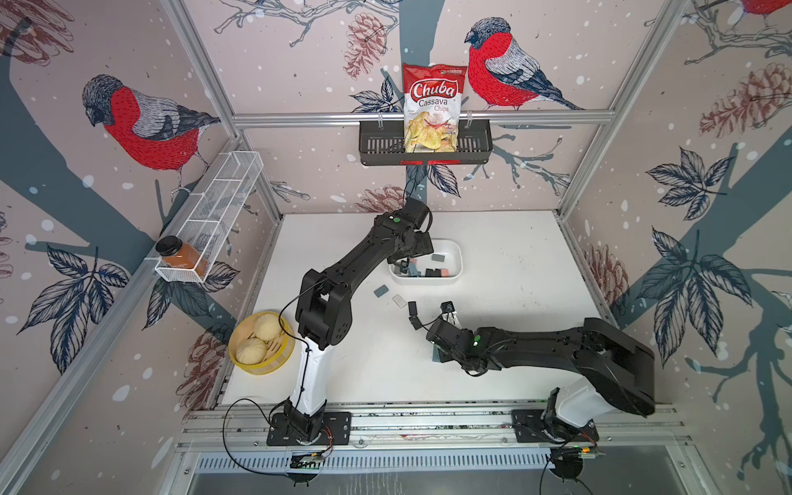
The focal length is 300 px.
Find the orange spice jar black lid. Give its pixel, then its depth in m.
(175, 252), 0.603 m
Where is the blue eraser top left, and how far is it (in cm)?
(381, 290), 99.9 cm
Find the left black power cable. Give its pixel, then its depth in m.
(225, 449), 0.723 m
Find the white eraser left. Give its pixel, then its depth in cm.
(397, 298), 97.8 cm
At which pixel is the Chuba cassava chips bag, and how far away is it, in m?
(433, 93), 0.864 m
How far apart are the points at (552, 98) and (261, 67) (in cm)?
87.7
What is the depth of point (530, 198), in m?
1.243
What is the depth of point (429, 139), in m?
0.883
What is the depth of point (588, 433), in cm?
73.2
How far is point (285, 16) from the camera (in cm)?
76.4
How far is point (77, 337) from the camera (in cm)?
52.1
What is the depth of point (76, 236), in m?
0.526
